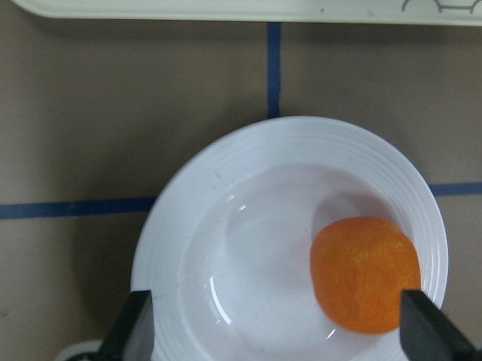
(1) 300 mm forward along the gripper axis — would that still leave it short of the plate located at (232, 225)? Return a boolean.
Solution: False
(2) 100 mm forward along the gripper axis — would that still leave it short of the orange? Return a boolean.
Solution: False
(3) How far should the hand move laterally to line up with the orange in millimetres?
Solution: Right by 62 mm
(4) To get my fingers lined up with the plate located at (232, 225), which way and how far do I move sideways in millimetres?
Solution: Left by 20 mm
